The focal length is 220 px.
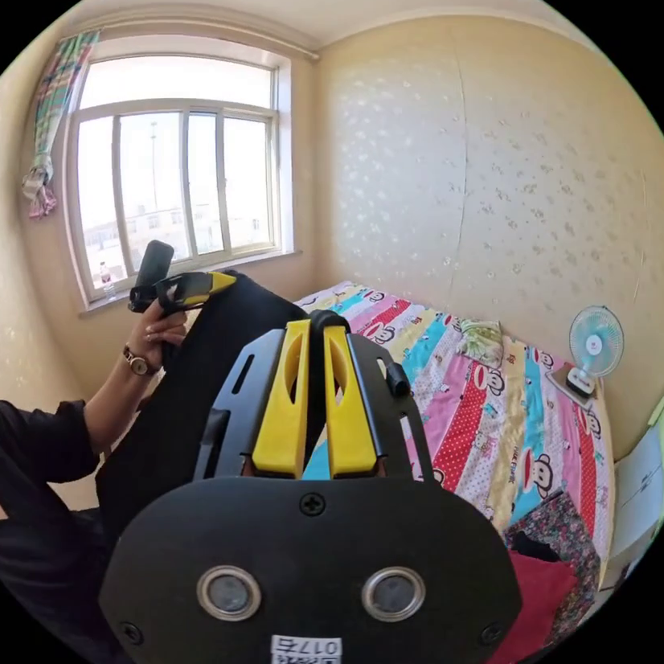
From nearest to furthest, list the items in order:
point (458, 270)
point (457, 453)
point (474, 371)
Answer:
point (457, 453), point (474, 371), point (458, 270)

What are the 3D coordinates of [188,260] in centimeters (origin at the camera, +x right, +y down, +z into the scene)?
(-97.1, -49.6, 130.3)

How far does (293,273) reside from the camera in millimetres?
1822

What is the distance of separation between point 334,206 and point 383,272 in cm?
67.7

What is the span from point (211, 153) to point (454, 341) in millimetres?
1940

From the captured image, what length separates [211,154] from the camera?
1125mm

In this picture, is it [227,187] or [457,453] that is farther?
[227,187]

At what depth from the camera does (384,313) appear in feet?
4.475

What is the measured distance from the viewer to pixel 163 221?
109.3cm

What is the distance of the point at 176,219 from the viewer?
115.4 cm

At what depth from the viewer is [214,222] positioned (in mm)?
1359

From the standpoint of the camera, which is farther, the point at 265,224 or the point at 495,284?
the point at 265,224

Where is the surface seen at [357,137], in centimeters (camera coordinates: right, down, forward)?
(21.8, -141.6, 129.1)

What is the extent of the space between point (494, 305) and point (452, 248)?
0.426 metres

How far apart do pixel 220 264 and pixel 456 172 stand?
1.626m

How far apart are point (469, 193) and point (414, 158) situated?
0.410 meters

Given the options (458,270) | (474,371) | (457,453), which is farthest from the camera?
(458,270)

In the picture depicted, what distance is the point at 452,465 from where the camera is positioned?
542 mm

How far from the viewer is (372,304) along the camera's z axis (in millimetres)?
1466

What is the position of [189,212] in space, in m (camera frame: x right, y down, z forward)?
(-0.931, -0.799, 1.188)

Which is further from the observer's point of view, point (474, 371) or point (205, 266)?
point (205, 266)

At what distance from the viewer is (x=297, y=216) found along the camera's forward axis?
5.495 feet

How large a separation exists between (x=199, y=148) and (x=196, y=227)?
1.891ft
